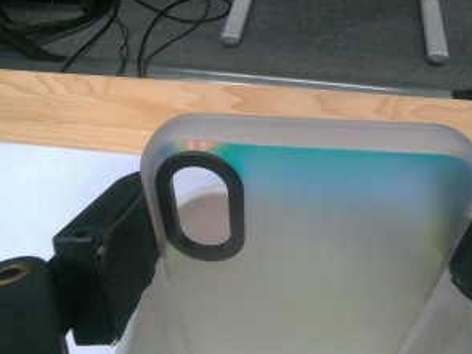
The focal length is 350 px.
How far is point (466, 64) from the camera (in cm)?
127.4
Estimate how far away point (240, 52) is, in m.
1.31
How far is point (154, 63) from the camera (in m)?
1.28
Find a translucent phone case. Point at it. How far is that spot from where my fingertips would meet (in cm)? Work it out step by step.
Where the fingertips would meet: at (290, 191), depth ≈ 11.2 cm
Translucent phone case: at (354, 193), depth ≈ 6.9 cm
Forward = object depth − fingertip depth = 6.9 − 11.2 = -4.3 cm
Right of the fingertips ≈ 0.9 cm
Down from the fingertips ≈ -0.2 cm
Straight-line distance = √(forward² + right² + down²) = √((-4.3)² + 0.9² + (-0.2)²) = 4.4 cm
